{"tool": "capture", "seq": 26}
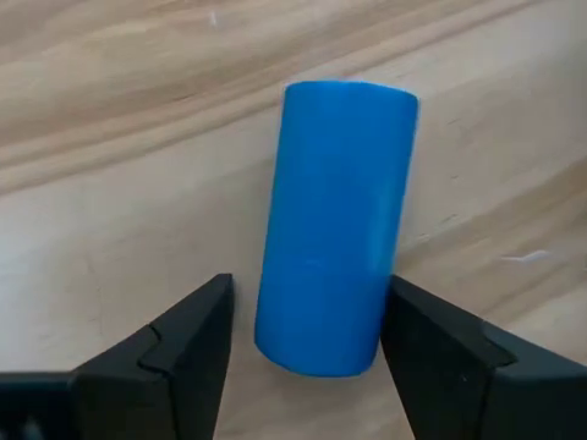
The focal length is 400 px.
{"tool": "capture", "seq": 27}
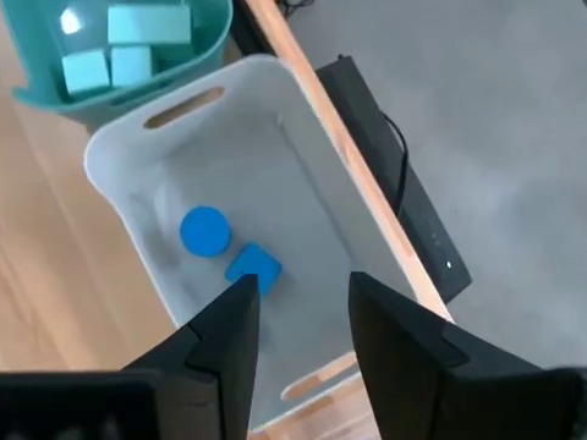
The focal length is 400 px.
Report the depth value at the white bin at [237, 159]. approx. 31.8 cm
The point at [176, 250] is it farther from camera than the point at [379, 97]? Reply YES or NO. NO
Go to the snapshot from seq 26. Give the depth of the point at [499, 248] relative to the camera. approx. 11.8 cm
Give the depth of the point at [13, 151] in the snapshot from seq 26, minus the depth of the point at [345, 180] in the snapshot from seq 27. -15.9 cm
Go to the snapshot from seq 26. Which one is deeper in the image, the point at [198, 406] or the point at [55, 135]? the point at [55, 135]
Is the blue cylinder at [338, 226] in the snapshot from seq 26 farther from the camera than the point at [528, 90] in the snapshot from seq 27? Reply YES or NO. NO
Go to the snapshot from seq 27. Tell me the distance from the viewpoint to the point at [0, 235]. approx. 29.1 cm
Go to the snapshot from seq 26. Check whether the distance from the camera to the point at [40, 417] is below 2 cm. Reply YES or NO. NO
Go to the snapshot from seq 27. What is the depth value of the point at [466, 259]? approx. 120.9 cm
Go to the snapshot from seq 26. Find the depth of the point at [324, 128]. approx. 8.4 cm
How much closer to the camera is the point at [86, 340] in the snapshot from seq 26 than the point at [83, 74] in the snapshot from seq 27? 17.7 cm
